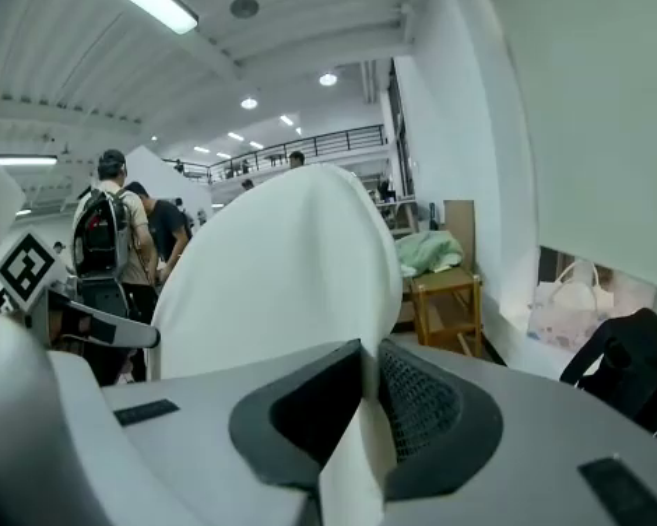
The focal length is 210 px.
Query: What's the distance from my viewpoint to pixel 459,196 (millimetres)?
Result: 1278
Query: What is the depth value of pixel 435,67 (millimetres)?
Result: 1091
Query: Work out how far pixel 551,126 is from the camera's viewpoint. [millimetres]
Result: 459
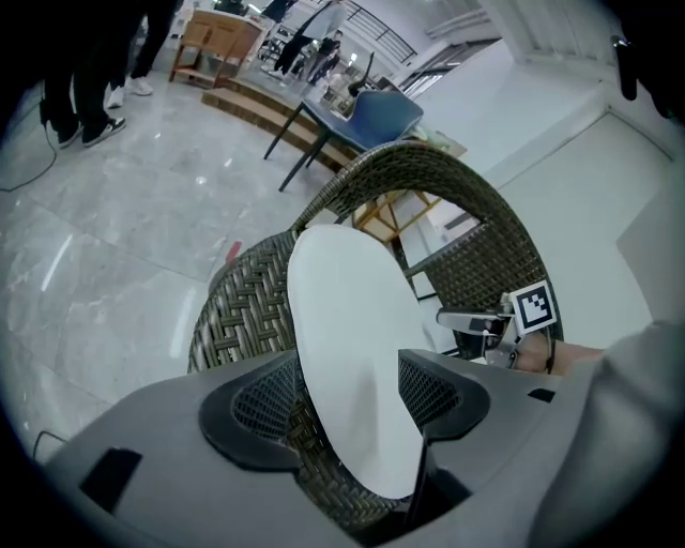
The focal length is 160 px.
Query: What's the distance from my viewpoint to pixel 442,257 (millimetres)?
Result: 326
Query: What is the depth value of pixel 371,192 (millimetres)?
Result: 224
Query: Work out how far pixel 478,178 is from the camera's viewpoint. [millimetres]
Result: 234
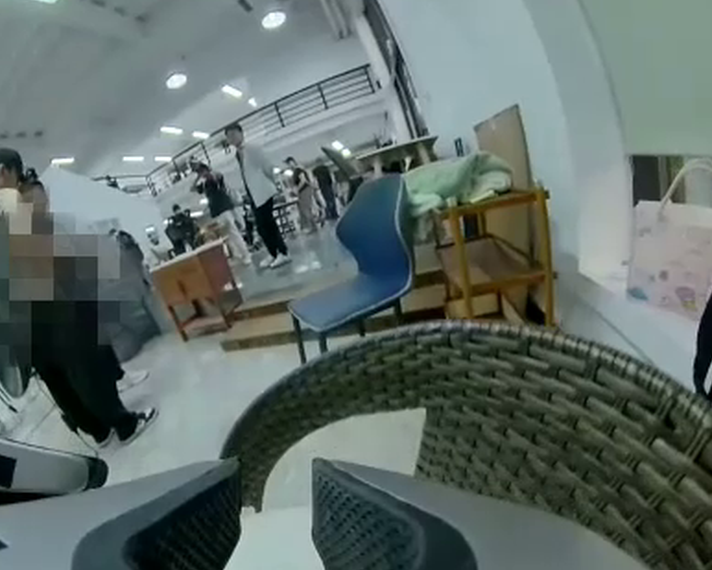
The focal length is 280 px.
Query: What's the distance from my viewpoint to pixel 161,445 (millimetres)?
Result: 957
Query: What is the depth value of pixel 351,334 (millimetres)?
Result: 1623
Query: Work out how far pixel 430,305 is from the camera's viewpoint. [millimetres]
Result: 1590
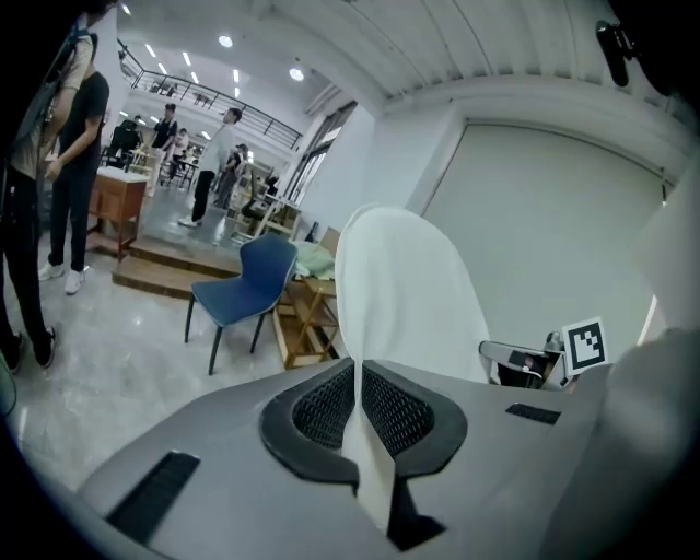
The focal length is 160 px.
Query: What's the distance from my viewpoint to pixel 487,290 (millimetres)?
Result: 840
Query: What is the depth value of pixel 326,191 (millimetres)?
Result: 2225
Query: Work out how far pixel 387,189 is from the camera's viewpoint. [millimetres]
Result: 1346
